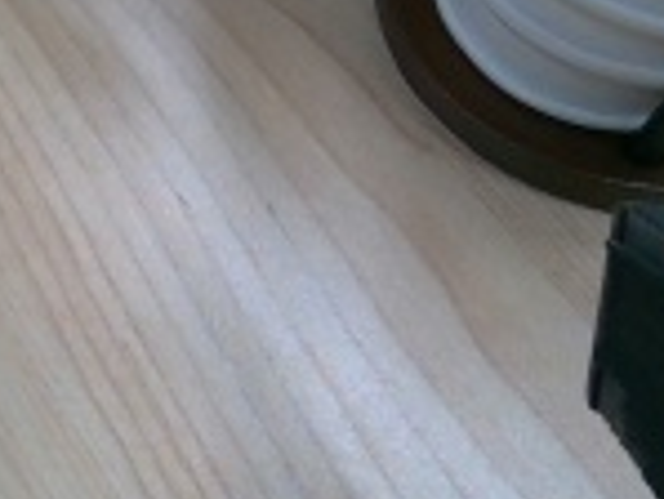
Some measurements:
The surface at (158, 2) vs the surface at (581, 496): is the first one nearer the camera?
No.
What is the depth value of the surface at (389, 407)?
Approximately 7.0 inches.
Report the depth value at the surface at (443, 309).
Approximately 7.4 inches.
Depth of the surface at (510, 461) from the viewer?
Approximately 6.9 inches.
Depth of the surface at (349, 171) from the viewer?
Approximately 7.8 inches.
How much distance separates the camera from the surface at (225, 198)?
Approximately 7.6 inches.
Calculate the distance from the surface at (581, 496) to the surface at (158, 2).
Approximately 5.2 inches.
